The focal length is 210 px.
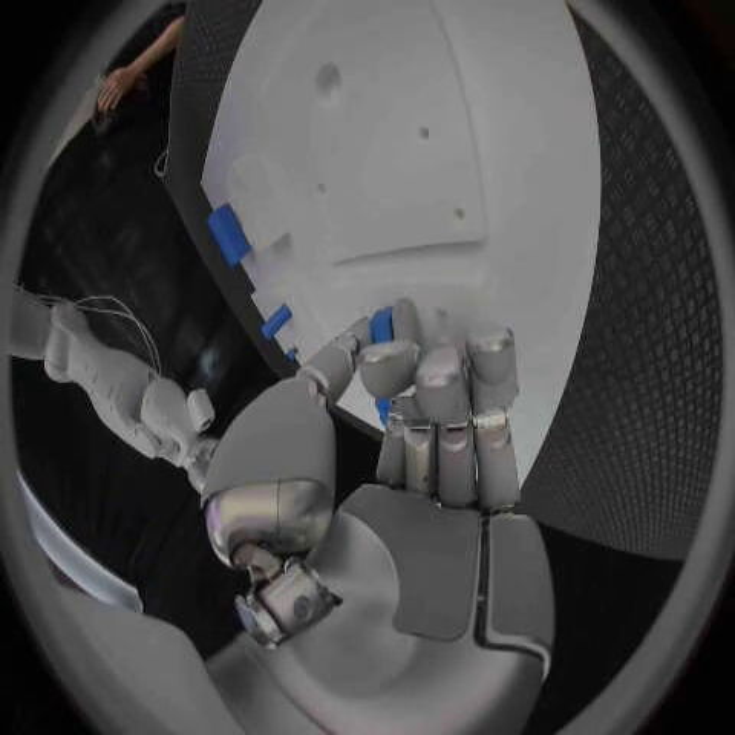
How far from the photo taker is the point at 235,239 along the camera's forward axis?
19.7 centimetres

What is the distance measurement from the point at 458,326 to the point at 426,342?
1.04 inches

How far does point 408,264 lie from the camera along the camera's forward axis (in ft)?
0.387

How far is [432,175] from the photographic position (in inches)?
2.86

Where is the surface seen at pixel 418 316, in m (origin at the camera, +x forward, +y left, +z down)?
(0.126, -0.029, -0.026)

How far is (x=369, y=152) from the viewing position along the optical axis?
0.262 ft

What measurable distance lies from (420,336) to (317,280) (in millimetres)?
105

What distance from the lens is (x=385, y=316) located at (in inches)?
5.02

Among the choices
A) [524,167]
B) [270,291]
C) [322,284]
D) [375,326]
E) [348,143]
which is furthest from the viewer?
[270,291]

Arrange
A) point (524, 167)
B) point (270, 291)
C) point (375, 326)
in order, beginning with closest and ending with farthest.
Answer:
point (524, 167)
point (375, 326)
point (270, 291)

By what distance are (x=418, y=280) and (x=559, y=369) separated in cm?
9.3

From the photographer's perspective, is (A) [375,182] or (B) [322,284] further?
(B) [322,284]

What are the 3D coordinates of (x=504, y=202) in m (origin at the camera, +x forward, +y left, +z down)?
(0.067, -0.056, -0.056)

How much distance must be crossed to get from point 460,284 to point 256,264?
25.7 centimetres

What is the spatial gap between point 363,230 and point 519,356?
109 millimetres

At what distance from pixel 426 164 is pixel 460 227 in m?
0.027

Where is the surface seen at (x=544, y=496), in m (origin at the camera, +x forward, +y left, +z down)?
(0.165, -0.189, 0.112)

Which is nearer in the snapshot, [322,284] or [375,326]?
[375,326]

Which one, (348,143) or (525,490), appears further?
(525,490)

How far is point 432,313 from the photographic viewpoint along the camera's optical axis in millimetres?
119

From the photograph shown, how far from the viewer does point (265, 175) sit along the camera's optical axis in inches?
5.15

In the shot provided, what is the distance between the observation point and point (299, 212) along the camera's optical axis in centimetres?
13.8

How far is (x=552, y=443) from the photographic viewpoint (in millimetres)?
125
